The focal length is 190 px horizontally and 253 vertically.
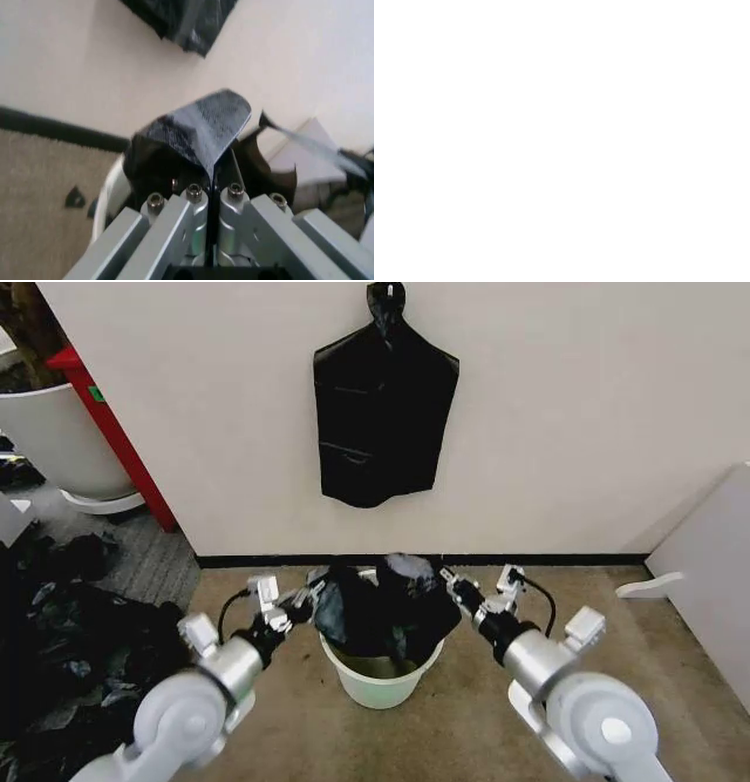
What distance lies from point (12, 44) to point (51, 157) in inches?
8.32

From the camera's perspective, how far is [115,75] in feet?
1.53

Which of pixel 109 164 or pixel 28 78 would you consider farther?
pixel 109 164

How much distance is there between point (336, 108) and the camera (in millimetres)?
1011

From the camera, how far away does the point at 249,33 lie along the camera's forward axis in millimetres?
535

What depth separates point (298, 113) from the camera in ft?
2.97

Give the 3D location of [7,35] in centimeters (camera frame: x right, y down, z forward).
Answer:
(-33.3, -14.7, 34.3)

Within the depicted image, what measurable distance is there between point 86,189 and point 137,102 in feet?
0.73

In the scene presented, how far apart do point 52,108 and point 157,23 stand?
1.058ft

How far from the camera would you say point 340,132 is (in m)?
1.24

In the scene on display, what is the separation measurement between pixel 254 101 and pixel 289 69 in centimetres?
14.8

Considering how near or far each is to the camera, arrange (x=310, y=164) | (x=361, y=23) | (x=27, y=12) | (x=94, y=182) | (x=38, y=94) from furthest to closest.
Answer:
(x=310, y=164)
(x=361, y=23)
(x=94, y=182)
(x=38, y=94)
(x=27, y=12)

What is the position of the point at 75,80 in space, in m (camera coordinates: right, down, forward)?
(-0.262, -0.107, 0.437)

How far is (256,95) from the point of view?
70.9 centimetres

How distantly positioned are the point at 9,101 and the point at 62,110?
0.10 meters

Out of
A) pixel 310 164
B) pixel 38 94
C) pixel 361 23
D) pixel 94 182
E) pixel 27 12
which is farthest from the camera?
pixel 310 164

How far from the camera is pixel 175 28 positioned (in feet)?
1.07

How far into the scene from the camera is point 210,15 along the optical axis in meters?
0.41

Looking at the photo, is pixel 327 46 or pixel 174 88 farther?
pixel 327 46

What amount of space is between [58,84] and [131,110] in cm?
18.5

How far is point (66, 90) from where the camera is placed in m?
0.44

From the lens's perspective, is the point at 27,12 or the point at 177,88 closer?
the point at 27,12

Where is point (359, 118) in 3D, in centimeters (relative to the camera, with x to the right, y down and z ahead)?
(106.3, -10.3, 115.4)
